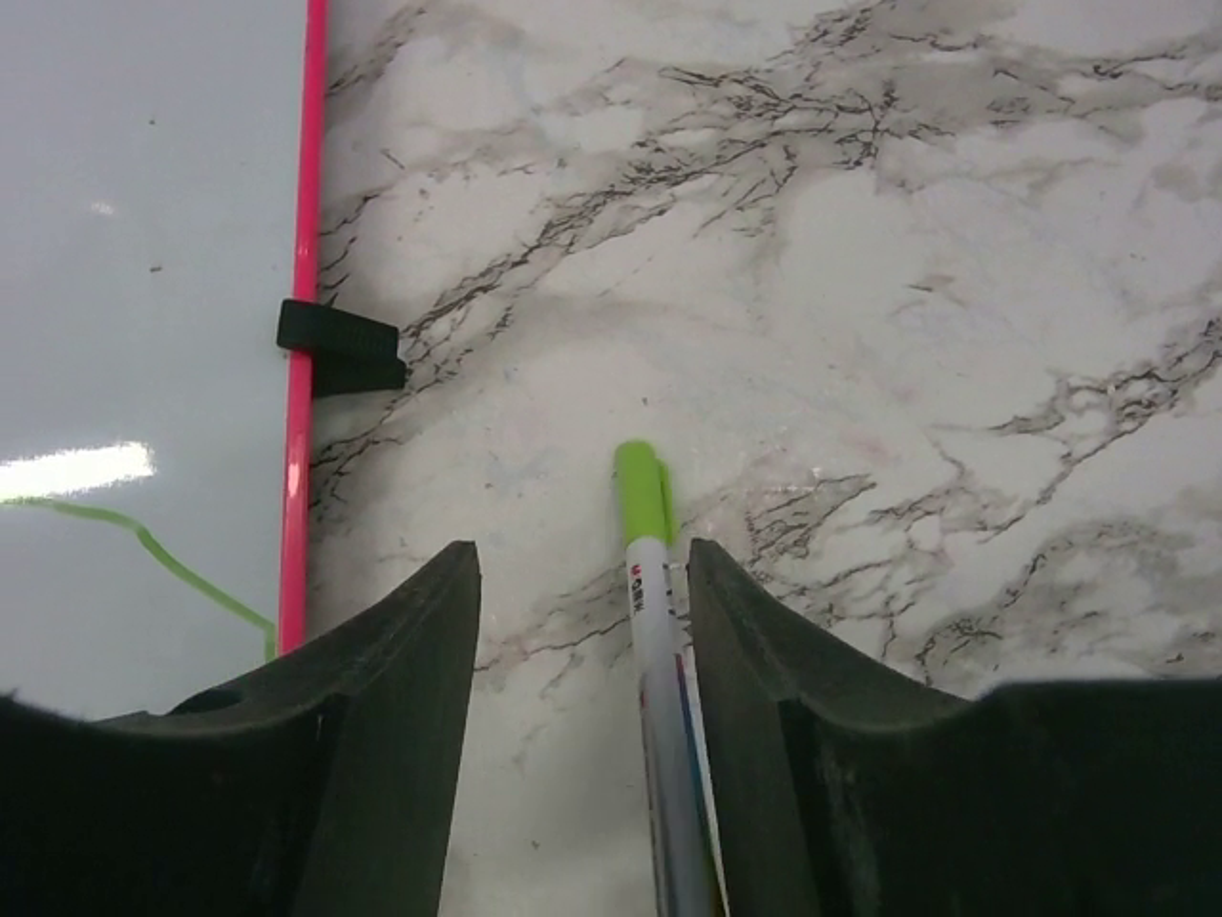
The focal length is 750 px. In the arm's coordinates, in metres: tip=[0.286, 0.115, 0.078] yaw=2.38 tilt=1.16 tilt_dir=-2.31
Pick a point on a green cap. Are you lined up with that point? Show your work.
Green cap: pixel (642, 478)
Spot straight below the gripper: (608, 598)
Gap right in the picture ≈ 0.010 m
Gap up in the picture ≈ 0.032 m
Picture right, in the arm's axes = (cos(yaw), sin(yaw)) = (cos(2.38), sin(2.38)) = (-0.724, 0.690)
Picture up, in the arm's axes = (-sin(yaw), cos(yaw)) = (-0.690, -0.724)
Move = gap right * picture right + gap up * picture up = 0.010 * (-0.724, 0.690) + 0.032 * (-0.690, -0.724) = (-0.029, -0.016) m
Target = tip + move = (0.286, 0.115) + (-0.029, -0.016) = (0.257, 0.099) m
Distance to move = sqrt((-0.029)^2 + (-0.016)^2) = 0.033 m
Lined up (within 0.02 m)? 0.033 >= 0.02, so no
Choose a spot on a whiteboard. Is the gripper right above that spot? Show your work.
Whiteboard: pixel (149, 113)
Spot straight below the gripper: (608, 598)
Gap right in the picture ≈ -0.116 m
Gap up in the picture ≈ 0.122 m
Picture right, in the arm's axes = (cos(yaw), sin(yaw)) = (cos(2.38), sin(2.38)) = (-0.724, 0.690)
Picture up, in the arm's axes = (-sin(yaw), cos(yaw)) = (-0.690, -0.724)
Move = gap right * picture right + gap up * picture up = -0.116 * (-0.724, 0.690) + 0.122 * (-0.690, -0.724) = (0.000, -0.168) m
Target = tip + move = (0.286, 0.115) + (0.000, -0.168) = (0.286, -0.053) m
Distance to move = sqrt(0.000^2 + (-0.168)^2) = 0.168 m
Lined up (within 0.02 m)? 0.168 >= 0.02, so no
